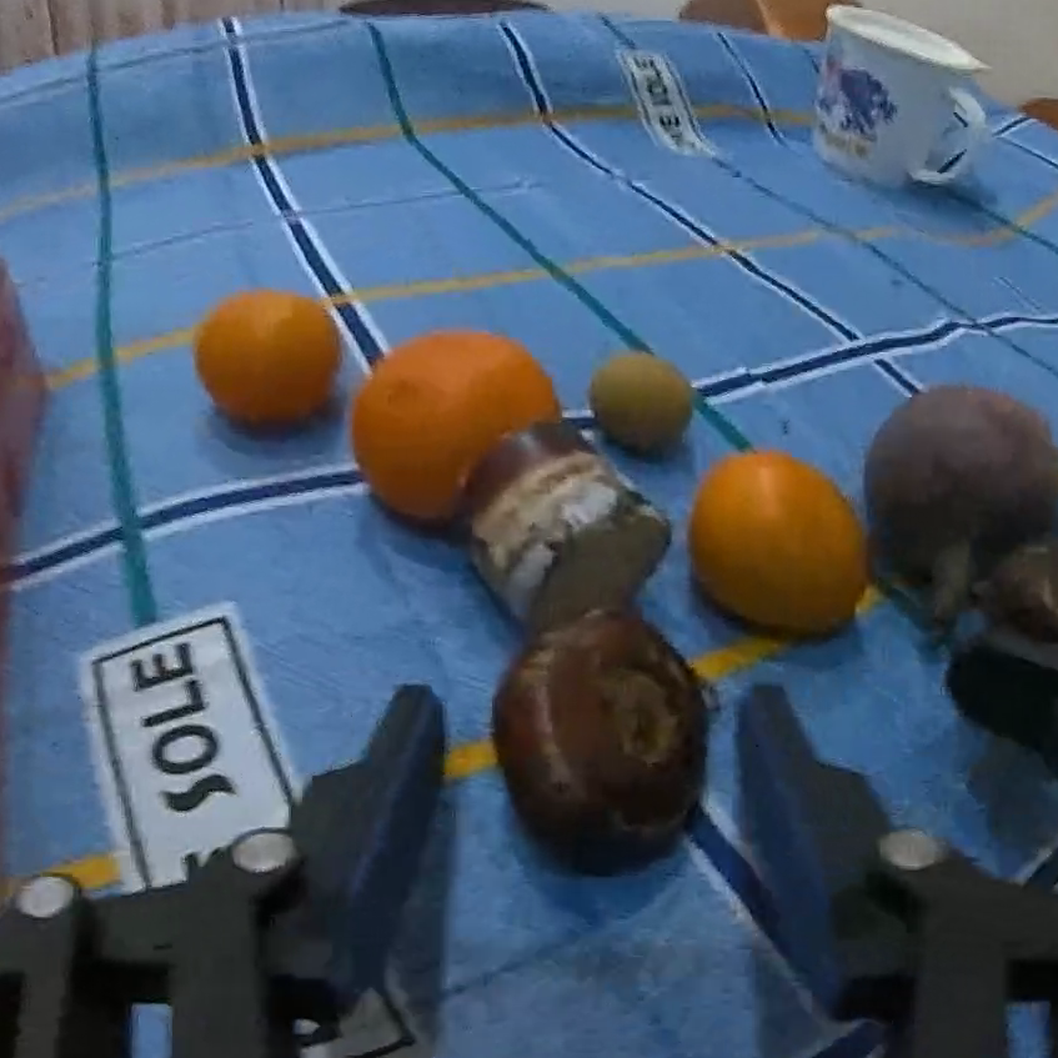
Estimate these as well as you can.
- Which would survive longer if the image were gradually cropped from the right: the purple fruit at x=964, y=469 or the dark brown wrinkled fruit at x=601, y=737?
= the dark brown wrinkled fruit
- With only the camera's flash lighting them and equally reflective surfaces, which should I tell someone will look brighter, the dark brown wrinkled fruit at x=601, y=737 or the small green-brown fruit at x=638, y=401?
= the dark brown wrinkled fruit
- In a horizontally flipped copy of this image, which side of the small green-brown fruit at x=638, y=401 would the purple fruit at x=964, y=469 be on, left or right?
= left
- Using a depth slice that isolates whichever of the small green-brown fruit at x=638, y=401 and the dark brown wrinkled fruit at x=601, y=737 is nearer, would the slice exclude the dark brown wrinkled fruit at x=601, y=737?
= no
